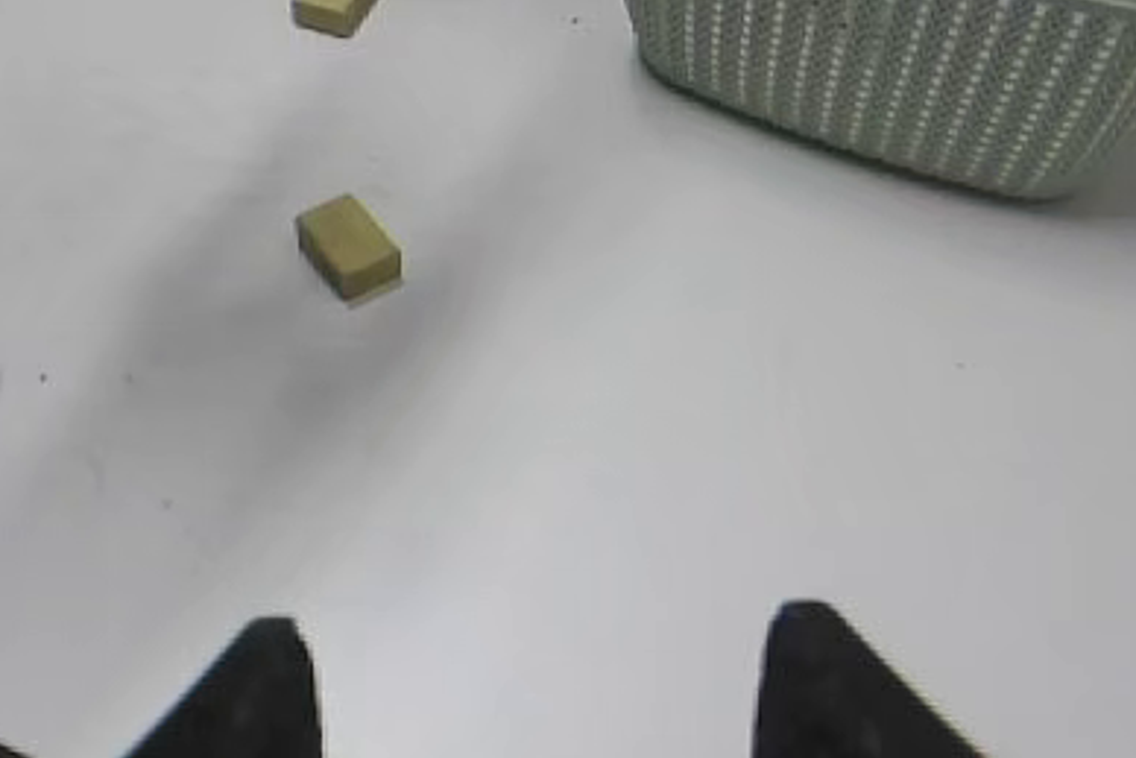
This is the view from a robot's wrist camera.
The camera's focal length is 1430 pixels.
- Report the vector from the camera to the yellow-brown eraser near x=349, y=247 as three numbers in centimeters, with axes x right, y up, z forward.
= (-6.6, 5.6, 44.6)
